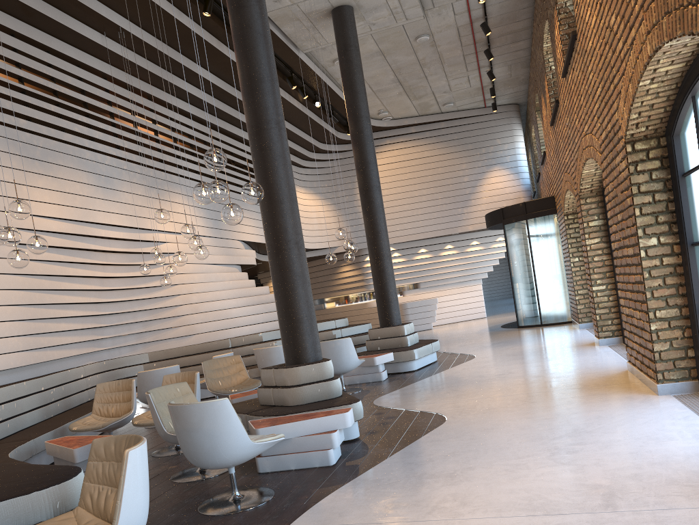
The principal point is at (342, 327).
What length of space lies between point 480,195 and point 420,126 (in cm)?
267

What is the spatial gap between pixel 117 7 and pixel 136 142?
2054mm

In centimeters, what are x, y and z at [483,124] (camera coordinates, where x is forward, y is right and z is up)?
(1752, 411, 590)

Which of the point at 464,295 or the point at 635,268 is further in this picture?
the point at 464,295

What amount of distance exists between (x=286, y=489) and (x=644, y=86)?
12.9ft

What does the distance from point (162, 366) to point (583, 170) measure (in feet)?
23.7

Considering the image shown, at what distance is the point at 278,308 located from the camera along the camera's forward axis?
5870 mm

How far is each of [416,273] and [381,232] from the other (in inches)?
355

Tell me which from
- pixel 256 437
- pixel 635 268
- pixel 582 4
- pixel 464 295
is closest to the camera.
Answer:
pixel 256 437

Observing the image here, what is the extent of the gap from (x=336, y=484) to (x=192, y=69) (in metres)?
8.70

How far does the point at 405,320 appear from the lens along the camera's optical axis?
18011 millimetres

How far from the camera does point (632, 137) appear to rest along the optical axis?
203 inches

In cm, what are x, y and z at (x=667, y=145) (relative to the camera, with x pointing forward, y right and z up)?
(508, 274, 153)

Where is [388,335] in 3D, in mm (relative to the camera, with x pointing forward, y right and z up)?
(9915, 762, -136)

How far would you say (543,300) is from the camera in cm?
1329

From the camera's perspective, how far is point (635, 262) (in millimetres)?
5423

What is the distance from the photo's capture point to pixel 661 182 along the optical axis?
5120mm

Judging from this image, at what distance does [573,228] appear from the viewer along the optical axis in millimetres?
11523

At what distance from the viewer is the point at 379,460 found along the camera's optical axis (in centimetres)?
463

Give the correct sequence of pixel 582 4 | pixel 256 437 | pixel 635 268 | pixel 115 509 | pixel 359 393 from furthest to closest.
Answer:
pixel 359 393, pixel 582 4, pixel 635 268, pixel 256 437, pixel 115 509

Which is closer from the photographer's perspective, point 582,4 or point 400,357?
point 582,4

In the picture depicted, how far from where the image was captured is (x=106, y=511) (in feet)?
9.59

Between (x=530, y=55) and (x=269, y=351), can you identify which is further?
(x=530, y=55)
